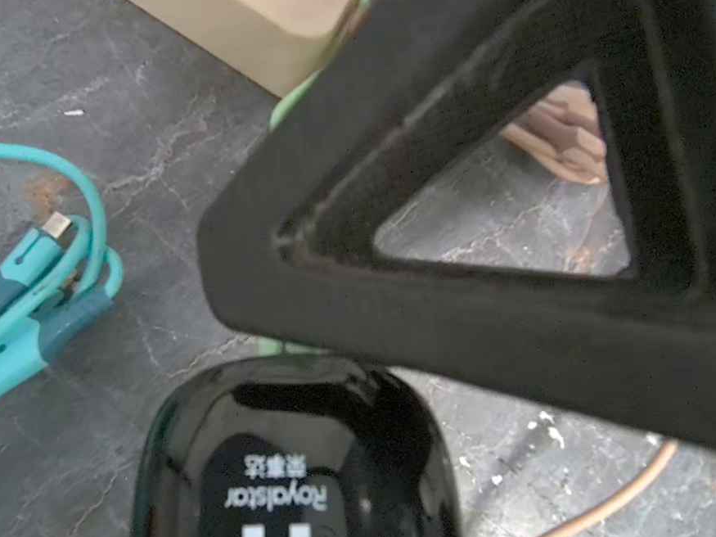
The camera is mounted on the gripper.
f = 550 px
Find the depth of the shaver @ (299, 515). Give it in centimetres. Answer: It's roughly 7 centimetres from the lens.
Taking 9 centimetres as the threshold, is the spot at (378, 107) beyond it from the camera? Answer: No
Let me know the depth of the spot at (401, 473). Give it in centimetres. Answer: It's about 8 centimetres away.
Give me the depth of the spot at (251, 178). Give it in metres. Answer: Depth: 0.07 metres.
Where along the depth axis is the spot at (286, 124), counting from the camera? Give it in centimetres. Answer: That's 7 centimetres.
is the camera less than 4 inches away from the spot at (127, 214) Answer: No
